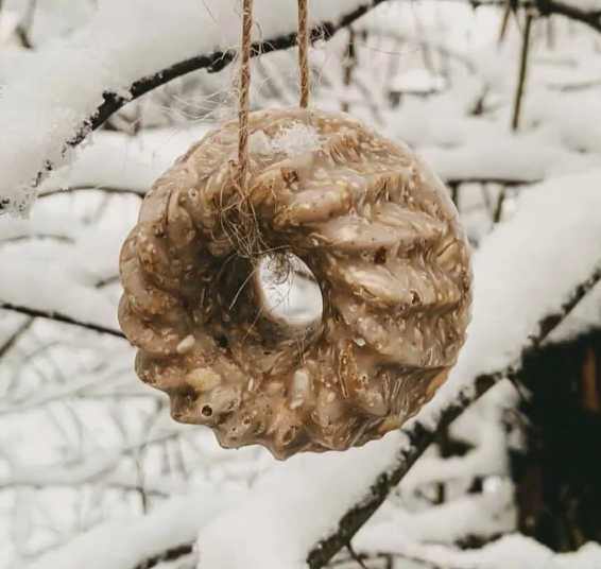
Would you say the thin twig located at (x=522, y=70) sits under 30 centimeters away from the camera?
no
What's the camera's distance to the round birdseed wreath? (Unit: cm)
34.1 centimeters
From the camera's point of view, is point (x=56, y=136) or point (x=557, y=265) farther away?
point (x=557, y=265)
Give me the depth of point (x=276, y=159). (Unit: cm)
35.3 centimeters
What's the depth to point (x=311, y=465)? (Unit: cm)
52.3 centimeters
